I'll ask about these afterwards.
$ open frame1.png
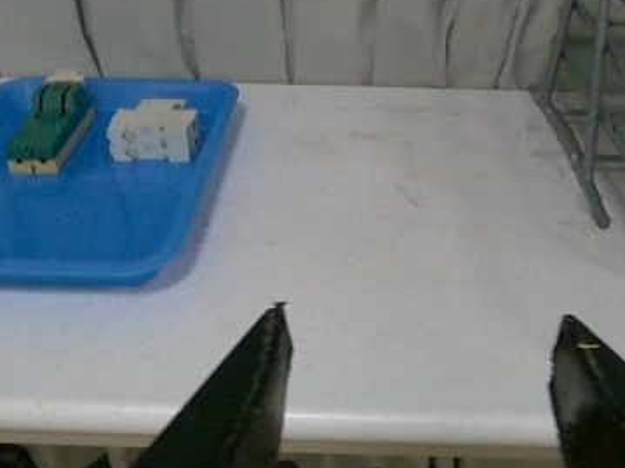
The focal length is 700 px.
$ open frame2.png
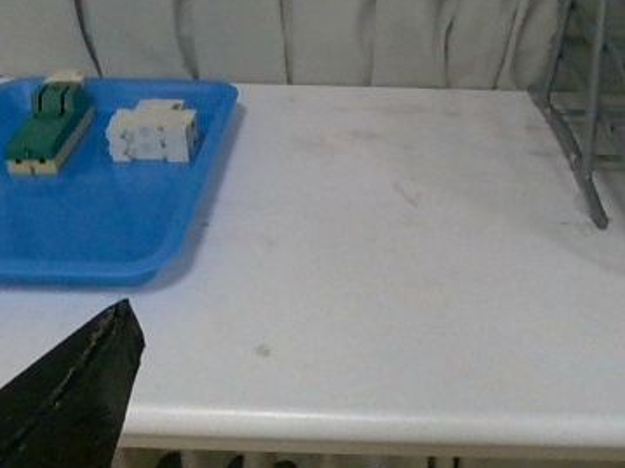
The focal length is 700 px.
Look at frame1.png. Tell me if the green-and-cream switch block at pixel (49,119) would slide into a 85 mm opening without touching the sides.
yes
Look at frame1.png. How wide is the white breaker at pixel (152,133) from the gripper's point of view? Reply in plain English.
For the white breaker at pixel (152,133), the width is 82 mm.
